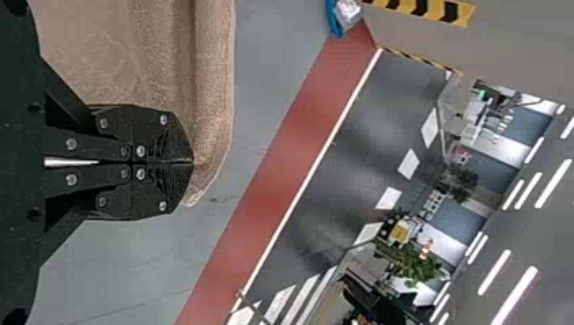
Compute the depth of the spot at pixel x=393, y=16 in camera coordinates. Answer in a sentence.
It's about 2.07 m away.
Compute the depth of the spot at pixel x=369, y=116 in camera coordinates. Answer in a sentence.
It's about 3.48 m away.
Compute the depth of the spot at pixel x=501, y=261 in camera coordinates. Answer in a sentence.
It's about 6.69 m away.
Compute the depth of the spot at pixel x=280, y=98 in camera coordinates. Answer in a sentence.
It's about 2.05 m away.
